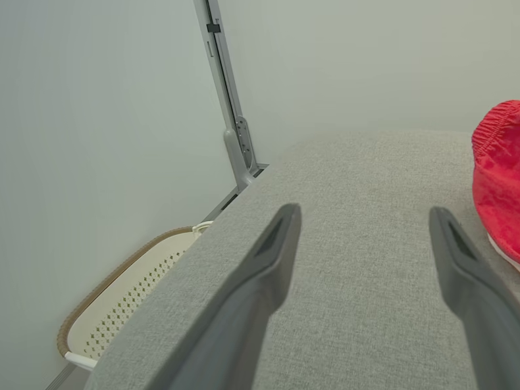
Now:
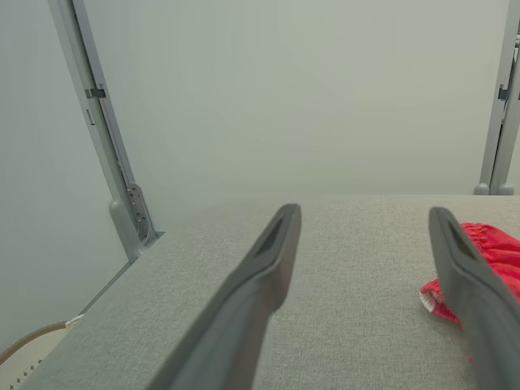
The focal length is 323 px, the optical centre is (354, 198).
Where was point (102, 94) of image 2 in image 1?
[217, 29]
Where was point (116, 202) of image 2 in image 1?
[229, 130]
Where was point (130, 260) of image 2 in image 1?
[238, 185]
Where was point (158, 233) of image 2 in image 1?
[260, 165]
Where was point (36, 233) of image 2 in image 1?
[170, 149]
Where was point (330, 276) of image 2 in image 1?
[449, 193]
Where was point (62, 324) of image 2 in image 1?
[190, 228]
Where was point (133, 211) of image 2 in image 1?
[240, 142]
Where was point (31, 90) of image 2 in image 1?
[165, 19]
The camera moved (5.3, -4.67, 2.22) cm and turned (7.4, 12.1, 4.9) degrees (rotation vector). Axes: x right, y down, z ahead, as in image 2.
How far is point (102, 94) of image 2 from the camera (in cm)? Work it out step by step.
In image 1: (217, 29)
Lens distortion: too large to triangulate
Estimated depth ≈ 77.8 cm
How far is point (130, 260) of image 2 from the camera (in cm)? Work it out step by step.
In image 1: (238, 185)
Lens distortion: too large to triangulate
Estimated depth ≈ 80.4 cm
